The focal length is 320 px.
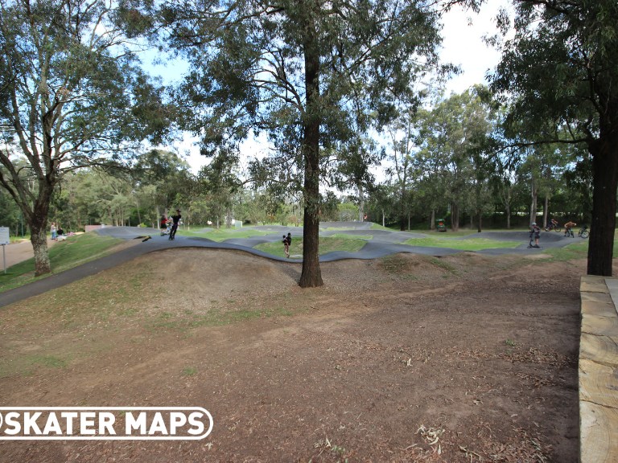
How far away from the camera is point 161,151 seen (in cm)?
1389

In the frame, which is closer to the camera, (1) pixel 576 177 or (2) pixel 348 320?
(2) pixel 348 320

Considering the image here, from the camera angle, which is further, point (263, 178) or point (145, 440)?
point (263, 178)

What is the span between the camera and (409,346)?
464cm

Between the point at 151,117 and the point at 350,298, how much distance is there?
7.03m

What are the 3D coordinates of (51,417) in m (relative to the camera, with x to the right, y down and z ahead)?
(-2.86, 2.07, 3.69)

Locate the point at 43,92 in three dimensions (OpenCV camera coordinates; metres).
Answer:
(-8.69, -4.59, 10.93)

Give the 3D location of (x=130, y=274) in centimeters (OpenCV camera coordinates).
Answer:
(-533, 130, 988)

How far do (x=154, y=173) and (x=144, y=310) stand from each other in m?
7.57

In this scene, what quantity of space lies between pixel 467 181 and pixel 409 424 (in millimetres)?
31386

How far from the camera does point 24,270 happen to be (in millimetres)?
16159

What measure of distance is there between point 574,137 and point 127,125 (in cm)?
1422

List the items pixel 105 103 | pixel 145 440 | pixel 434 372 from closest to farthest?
1. pixel 145 440
2. pixel 434 372
3. pixel 105 103

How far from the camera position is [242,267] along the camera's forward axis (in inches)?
442

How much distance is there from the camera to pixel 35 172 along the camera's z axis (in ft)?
42.6

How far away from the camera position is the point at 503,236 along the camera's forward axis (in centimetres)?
2339

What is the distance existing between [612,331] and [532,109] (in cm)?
618

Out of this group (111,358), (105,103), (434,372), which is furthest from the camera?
(105,103)

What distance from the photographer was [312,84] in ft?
25.5

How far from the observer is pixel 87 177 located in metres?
52.5

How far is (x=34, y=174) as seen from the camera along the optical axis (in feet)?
45.0

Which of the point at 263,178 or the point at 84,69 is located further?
the point at 84,69

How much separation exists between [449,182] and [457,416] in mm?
31000
